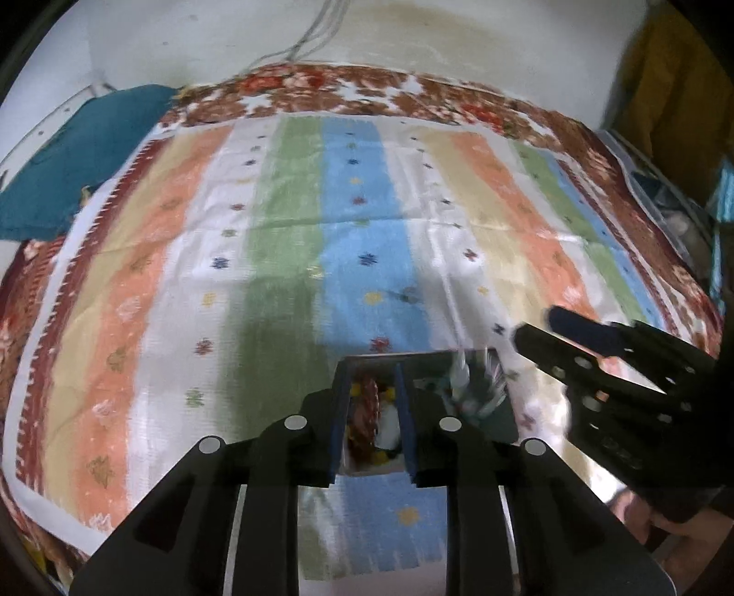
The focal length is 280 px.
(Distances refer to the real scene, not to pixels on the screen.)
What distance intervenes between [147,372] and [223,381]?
97mm

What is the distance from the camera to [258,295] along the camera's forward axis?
0.298m

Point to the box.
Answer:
(500, 415)

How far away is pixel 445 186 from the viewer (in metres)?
0.455

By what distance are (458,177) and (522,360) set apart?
0.361 metres

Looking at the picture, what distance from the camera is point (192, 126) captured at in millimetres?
519

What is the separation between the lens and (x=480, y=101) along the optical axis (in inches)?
27.78

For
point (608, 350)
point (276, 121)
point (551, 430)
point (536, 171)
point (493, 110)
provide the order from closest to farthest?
point (608, 350), point (551, 430), point (276, 121), point (536, 171), point (493, 110)

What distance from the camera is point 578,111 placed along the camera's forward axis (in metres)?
0.756

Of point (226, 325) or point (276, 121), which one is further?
point (276, 121)

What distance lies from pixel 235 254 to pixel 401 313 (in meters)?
0.220

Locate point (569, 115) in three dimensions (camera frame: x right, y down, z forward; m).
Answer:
(0.844, -0.805, 0.781)

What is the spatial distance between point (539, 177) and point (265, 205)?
63.9 centimetres

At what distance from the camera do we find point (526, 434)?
0.778 feet

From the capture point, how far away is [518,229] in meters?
0.422

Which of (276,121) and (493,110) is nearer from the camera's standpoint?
(276,121)

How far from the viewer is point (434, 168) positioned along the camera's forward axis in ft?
1.596

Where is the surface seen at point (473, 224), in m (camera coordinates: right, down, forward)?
(0.156, -0.121, 0.405)
